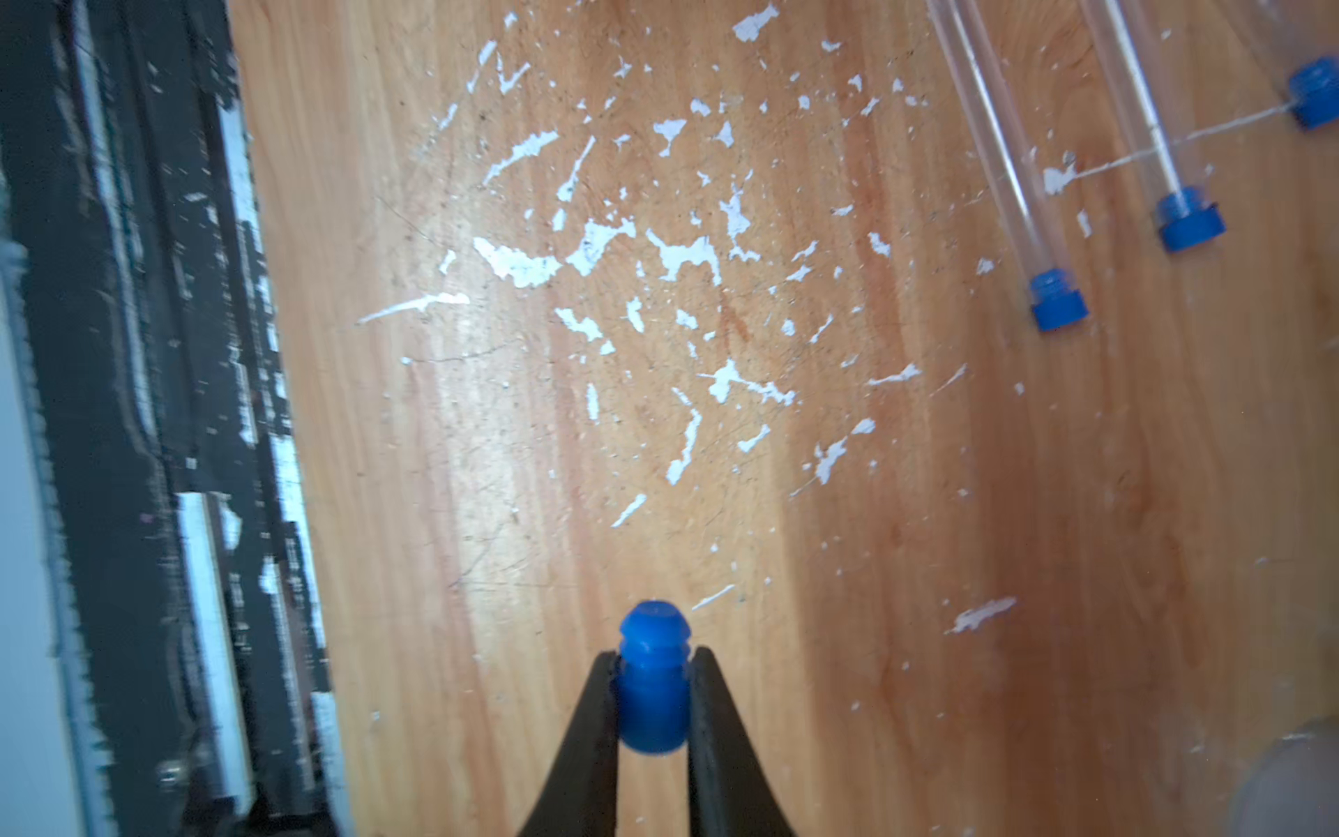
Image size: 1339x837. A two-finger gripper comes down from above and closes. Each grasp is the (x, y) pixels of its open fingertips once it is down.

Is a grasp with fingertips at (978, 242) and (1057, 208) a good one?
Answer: No

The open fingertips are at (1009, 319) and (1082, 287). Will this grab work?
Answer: Yes

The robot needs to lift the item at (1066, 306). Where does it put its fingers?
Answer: [[1004, 317], [1086, 285]]

